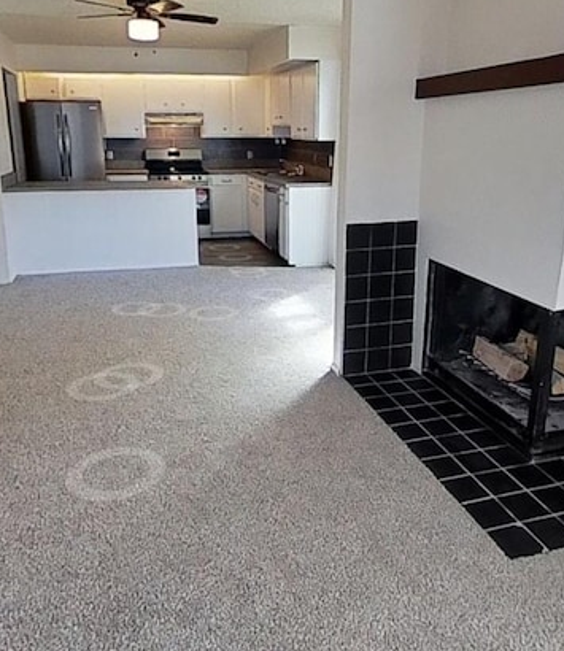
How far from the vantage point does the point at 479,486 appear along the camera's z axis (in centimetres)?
239

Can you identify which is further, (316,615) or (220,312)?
(220,312)

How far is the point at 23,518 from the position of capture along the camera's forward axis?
218 cm

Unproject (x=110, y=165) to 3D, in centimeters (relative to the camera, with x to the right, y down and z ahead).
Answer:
(-227, -214, 696)

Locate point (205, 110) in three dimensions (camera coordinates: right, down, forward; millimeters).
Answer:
(-1004, -2847, 6777)

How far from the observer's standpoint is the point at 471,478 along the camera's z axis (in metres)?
2.44

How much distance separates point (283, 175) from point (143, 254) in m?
2.08

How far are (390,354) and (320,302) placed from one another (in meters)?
1.30

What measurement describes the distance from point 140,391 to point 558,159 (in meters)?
2.33

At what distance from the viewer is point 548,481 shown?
242cm

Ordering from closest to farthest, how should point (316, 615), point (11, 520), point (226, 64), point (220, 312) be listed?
point (316, 615) < point (11, 520) < point (220, 312) < point (226, 64)

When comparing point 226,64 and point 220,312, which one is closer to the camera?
point 220,312

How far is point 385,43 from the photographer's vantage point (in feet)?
8.78

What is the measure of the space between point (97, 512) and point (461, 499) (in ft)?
4.59

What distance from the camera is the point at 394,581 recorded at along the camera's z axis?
1.94 m

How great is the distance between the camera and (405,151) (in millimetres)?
2926

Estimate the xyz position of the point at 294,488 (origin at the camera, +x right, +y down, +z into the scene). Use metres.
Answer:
(0.05, 0.62, 2.35)

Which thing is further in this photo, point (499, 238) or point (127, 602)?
point (499, 238)

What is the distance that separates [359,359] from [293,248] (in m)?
2.43

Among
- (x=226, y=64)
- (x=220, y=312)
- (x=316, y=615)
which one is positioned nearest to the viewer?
(x=316, y=615)

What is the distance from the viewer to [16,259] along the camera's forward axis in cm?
515

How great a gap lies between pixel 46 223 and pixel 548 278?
4503 millimetres

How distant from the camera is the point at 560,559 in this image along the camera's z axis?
203cm
